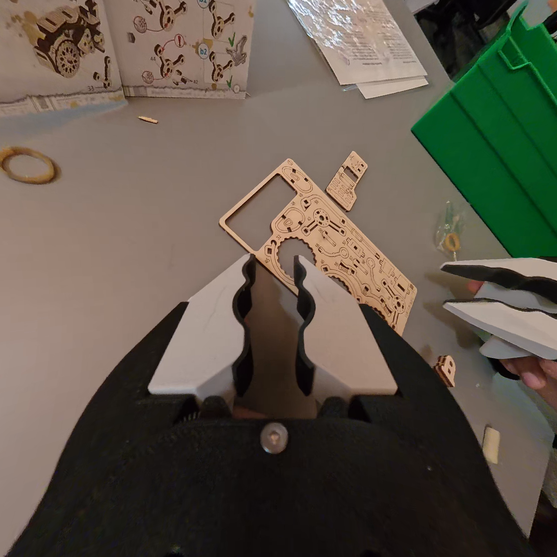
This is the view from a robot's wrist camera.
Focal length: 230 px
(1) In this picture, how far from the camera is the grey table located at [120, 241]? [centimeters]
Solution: 12.6 cm.
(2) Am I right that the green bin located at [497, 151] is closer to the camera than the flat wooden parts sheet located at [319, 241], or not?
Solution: No.
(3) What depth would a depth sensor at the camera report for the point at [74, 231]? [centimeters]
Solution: 11.8 cm.
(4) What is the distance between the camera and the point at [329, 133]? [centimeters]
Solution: 22.6 cm.
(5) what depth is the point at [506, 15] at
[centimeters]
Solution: 270.3 cm.
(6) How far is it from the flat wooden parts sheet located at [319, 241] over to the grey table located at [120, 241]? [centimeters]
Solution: 13.1 cm.
